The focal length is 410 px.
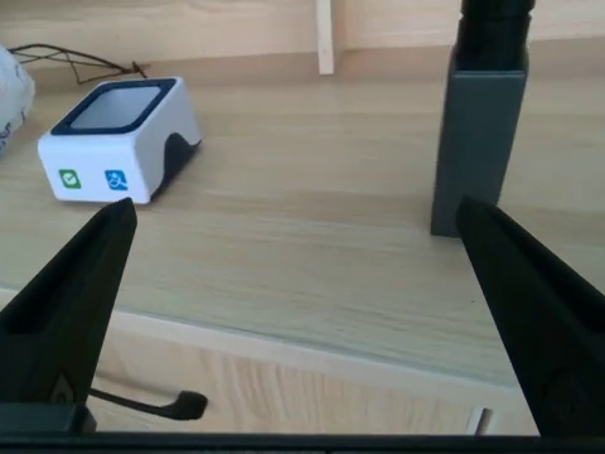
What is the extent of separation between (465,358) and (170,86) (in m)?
0.30

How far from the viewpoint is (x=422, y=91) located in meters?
0.43

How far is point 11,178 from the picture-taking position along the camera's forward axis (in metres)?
0.39

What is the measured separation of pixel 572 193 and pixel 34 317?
0.990 ft

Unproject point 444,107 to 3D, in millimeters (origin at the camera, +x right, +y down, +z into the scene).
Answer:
(70, -59, 216)

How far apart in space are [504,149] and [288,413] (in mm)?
191

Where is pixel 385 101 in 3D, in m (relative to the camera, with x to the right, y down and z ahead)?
(0.081, -0.124, 0.425)

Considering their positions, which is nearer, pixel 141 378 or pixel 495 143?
pixel 495 143

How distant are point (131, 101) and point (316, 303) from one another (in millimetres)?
242

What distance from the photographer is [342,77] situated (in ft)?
1.62

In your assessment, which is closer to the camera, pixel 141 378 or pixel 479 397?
pixel 479 397

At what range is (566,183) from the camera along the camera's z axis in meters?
0.29

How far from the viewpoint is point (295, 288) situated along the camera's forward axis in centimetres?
23.5

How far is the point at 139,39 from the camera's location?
25.77 inches

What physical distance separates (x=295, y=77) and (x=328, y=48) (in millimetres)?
50

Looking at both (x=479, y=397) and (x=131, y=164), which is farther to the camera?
(x=131, y=164)

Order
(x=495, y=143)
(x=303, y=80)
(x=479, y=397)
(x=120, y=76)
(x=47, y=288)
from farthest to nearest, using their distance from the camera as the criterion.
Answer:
1. (x=120, y=76)
2. (x=303, y=80)
3. (x=495, y=143)
4. (x=479, y=397)
5. (x=47, y=288)

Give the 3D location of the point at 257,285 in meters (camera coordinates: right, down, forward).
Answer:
(-0.026, 0.034, 0.240)

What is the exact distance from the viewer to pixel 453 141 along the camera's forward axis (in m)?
0.22

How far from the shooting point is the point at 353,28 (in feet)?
1.78

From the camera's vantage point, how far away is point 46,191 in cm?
36.1

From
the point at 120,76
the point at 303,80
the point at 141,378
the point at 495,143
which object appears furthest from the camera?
the point at 120,76
